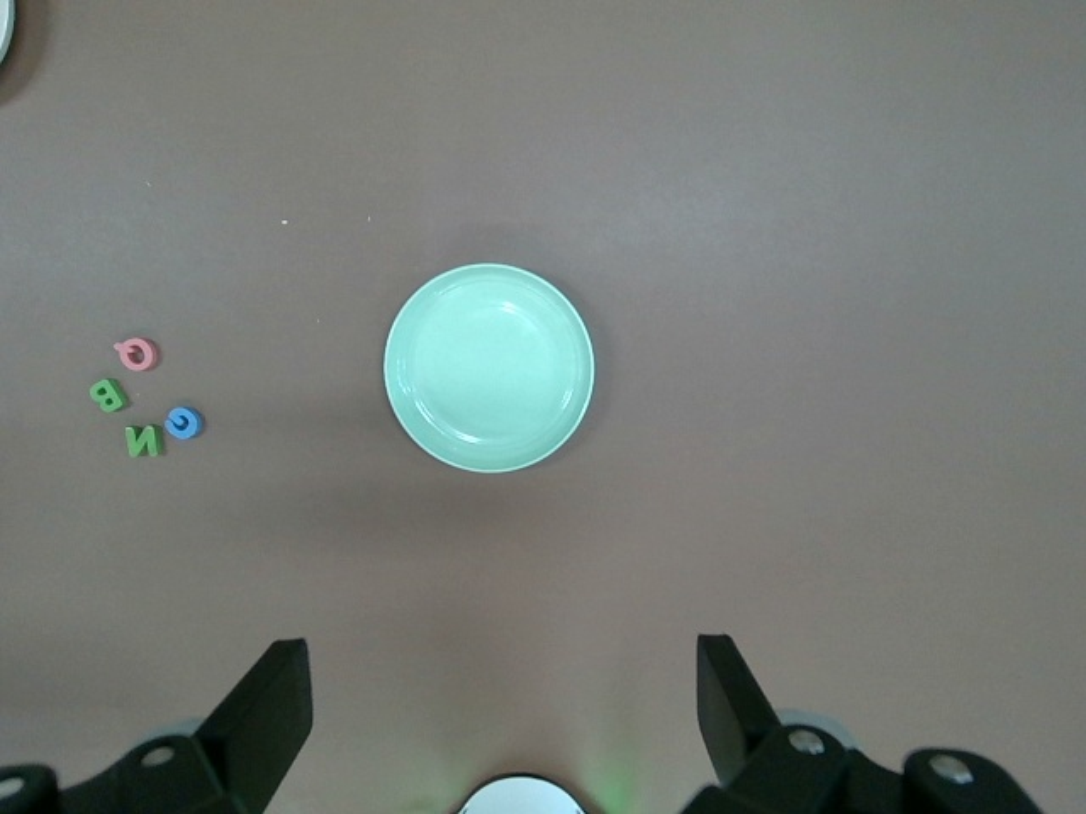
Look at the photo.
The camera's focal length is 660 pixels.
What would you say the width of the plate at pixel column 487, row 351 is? Looks like 19.7cm.
